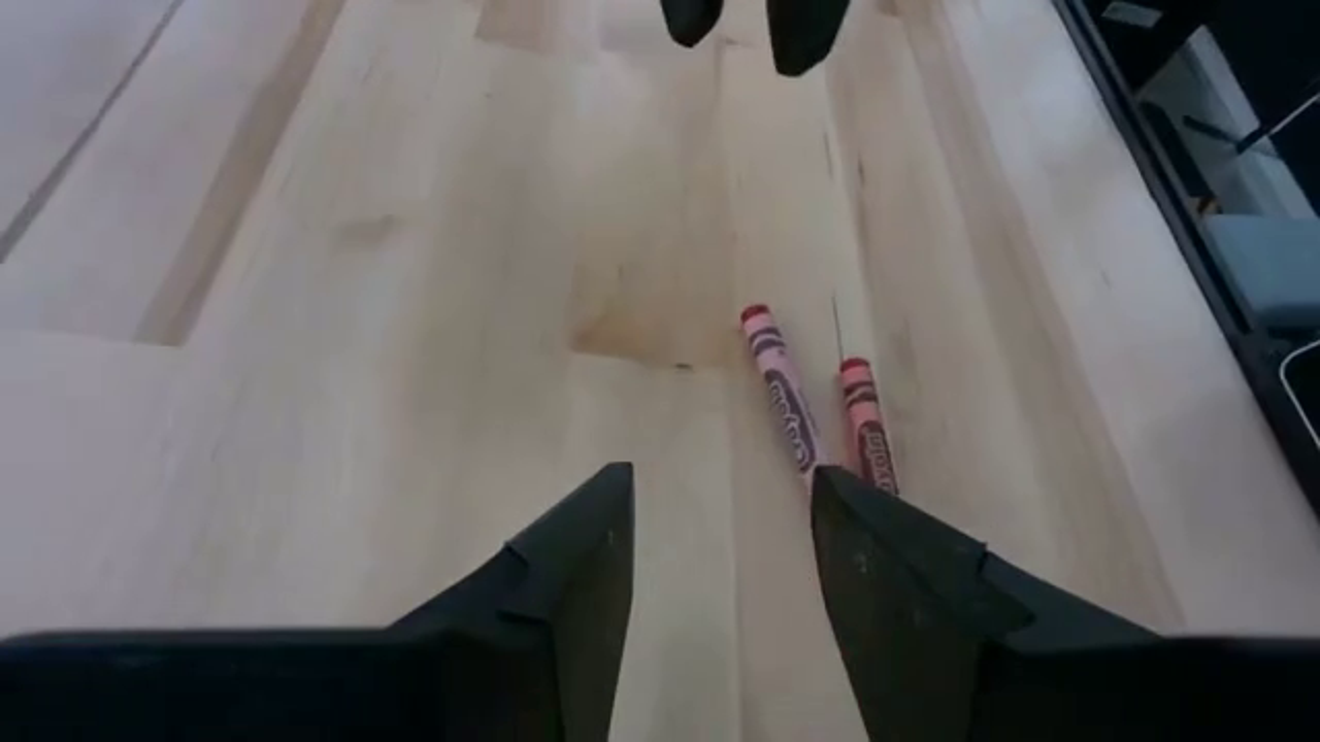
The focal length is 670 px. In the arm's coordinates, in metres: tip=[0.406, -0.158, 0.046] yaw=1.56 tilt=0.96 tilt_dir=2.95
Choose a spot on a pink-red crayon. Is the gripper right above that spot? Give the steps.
Pink-red crayon: at (764, 332)
Going straight down, the gripper lands at: (659, 579)
Gap right in the image ≈ 0.026 m
Gap up in the image ≈ 0.066 m
Image right, in the arm's axes = (cos(yaw), sin(yaw)) = (cos(1.56), sin(1.56)) = (0.011, 1.000)
Image up, in the arm's axes = (-sin(yaw), cos(yaw)) = (-1.000, 0.011)
Move = gap right · image right + gap up · image up = 0.026 · (0.011, 1.000) + 0.066 · (-1.000, 0.011) = (-0.066, 0.027) m
Target = tip + move = (0.406, -0.158) + (-0.066, 0.027) = (0.340, -0.131) m
Length of the move = √((-0.066)² + 0.027²) = 0.071 m
Lined up (within 0.02 m)? 0.071 ≥ 0.02, so no
